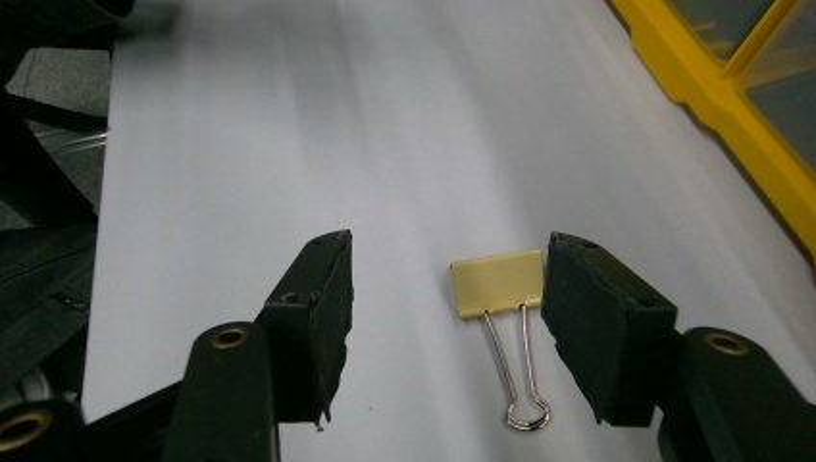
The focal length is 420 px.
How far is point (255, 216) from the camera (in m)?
0.233
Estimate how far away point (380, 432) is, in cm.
18.0
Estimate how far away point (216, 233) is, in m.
0.229
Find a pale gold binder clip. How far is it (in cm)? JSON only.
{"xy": [497, 282], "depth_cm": 19.2}
